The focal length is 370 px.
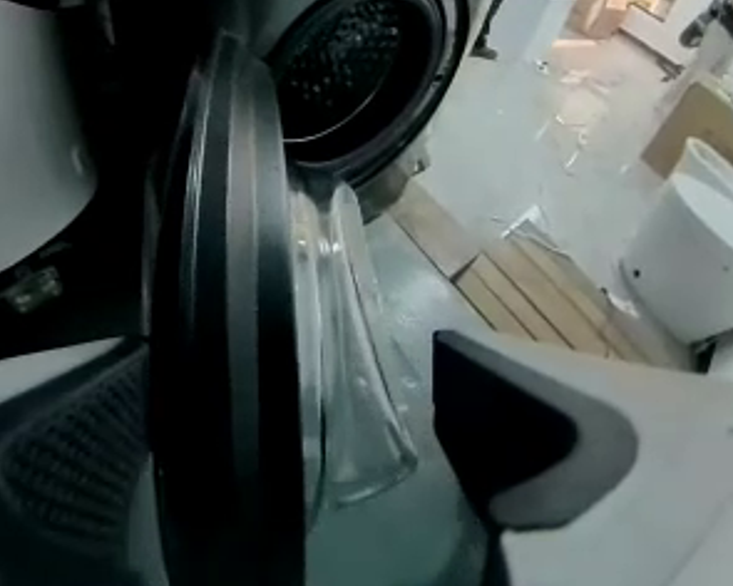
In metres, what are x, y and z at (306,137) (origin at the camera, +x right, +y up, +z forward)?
(-0.110, 0.293, 0.669)

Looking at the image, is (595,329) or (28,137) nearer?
(28,137)

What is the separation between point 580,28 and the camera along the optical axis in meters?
3.411

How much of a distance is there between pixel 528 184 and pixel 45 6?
1.950 metres

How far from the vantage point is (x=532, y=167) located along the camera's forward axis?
187.6cm

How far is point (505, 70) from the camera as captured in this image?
7.936ft

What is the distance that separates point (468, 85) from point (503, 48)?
2.740ft

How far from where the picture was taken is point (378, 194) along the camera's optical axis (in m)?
0.927

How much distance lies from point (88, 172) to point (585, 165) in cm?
240.0

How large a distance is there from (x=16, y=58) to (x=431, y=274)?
0.984m

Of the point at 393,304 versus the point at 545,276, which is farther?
the point at 545,276

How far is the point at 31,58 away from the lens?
28.5 centimetres

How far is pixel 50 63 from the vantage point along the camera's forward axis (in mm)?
321

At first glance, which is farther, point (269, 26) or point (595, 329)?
point (595, 329)

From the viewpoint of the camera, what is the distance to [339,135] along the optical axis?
69.5 cm

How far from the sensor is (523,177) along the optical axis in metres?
1.804

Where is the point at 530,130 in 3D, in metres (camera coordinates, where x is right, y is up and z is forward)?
(1.021, 0.906, 2.075)

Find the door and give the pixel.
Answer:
(224, 371)
